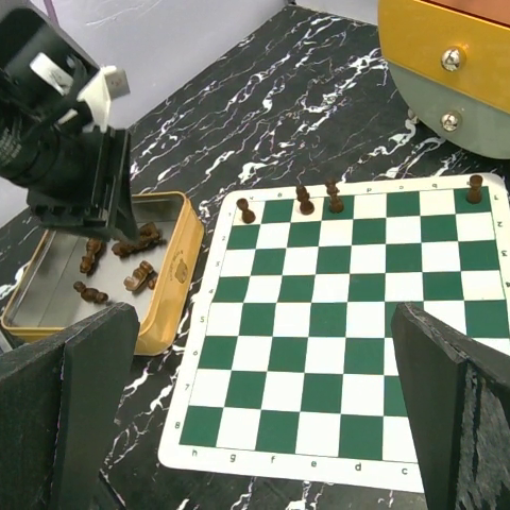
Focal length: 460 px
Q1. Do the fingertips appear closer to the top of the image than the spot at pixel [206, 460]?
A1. yes

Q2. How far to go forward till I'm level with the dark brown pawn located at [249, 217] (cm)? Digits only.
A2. 31.5

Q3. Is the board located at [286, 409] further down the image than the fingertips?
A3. yes

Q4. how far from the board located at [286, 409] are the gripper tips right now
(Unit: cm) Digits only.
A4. 29.5

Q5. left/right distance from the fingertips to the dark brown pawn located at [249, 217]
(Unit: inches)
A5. left 1.3

